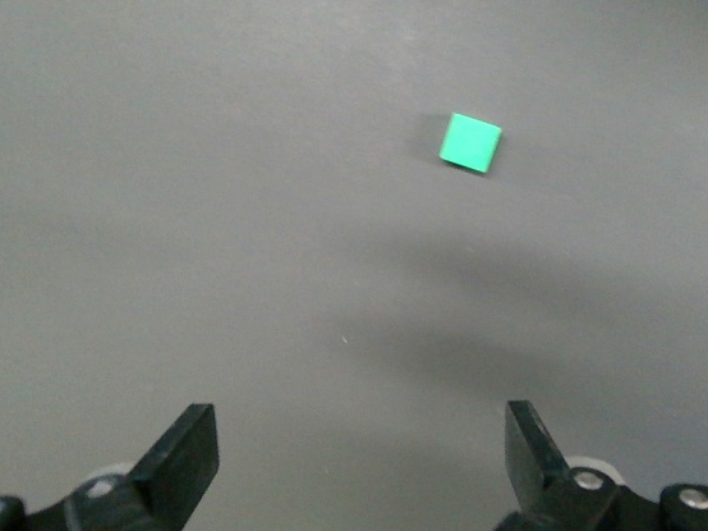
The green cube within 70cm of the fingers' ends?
yes

